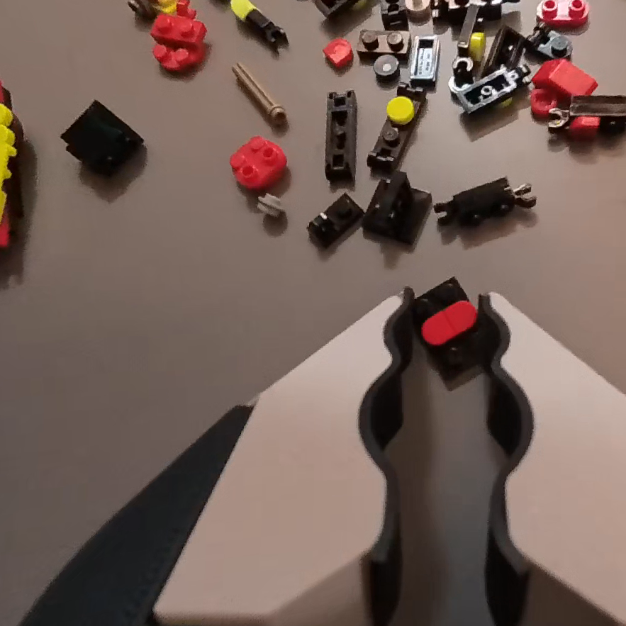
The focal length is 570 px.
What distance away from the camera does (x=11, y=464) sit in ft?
0.611

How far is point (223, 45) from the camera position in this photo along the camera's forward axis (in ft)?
0.679

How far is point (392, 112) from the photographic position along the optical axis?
171 millimetres

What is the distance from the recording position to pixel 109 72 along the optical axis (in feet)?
0.717

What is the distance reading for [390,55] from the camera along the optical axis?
0.182 meters

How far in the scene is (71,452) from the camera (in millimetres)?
181

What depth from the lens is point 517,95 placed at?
16.6cm

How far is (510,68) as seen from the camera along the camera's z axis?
0.551 ft
